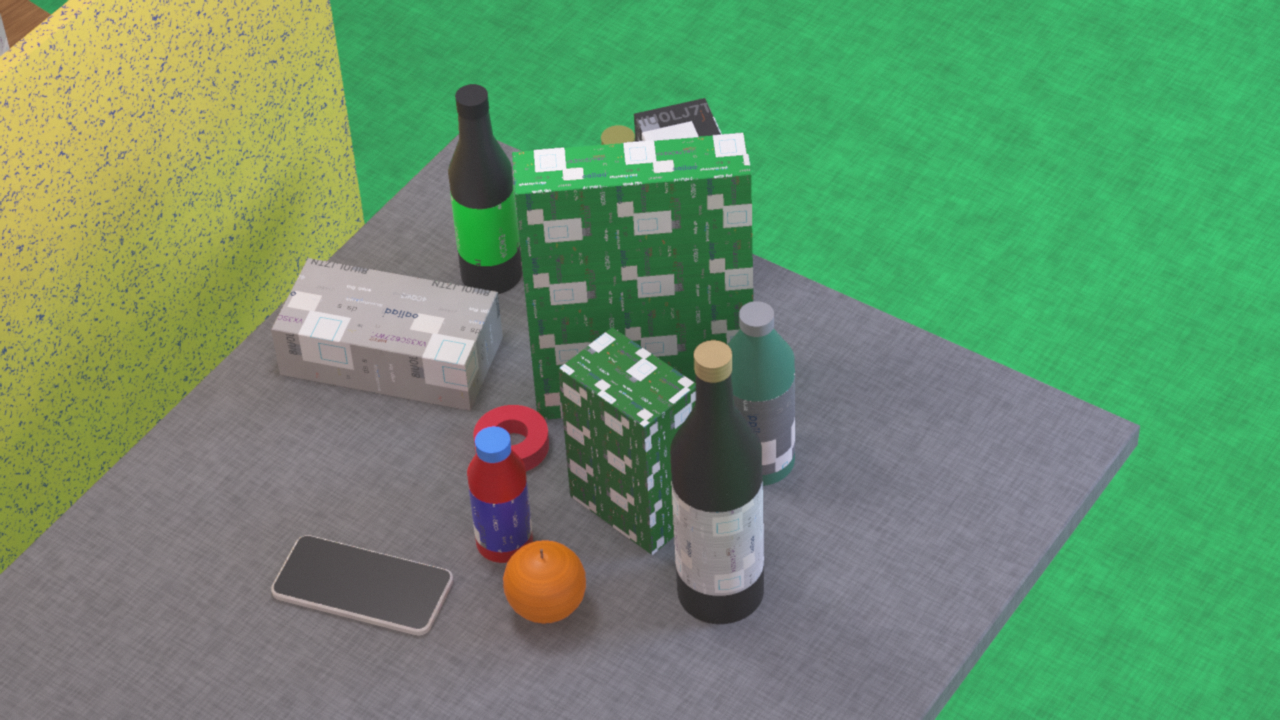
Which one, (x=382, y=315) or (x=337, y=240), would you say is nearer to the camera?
(x=382, y=315)

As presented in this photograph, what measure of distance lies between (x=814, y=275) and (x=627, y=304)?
1181mm

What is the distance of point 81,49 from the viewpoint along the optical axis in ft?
8.624

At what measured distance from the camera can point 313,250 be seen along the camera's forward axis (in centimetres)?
310.6

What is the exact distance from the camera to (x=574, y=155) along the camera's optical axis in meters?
2.458

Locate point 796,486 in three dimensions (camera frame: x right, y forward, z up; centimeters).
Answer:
(14.1, 257.2, -11.4)

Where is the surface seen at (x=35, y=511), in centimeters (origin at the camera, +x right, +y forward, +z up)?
(-60.6, 286.0, -15.2)

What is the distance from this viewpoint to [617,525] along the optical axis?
2539mm

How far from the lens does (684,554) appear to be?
2421 mm

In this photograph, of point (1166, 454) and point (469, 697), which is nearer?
point (469, 697)

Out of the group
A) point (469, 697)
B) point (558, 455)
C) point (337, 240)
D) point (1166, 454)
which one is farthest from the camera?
point (1166, 454)

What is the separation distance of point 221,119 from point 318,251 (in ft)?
0.952

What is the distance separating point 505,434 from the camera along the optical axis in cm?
244.7

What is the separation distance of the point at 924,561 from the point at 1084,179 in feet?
4.576

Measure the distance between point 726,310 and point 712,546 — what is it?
0.844ft

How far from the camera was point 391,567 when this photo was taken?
2.517 meters

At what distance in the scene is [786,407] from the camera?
2.513 meters
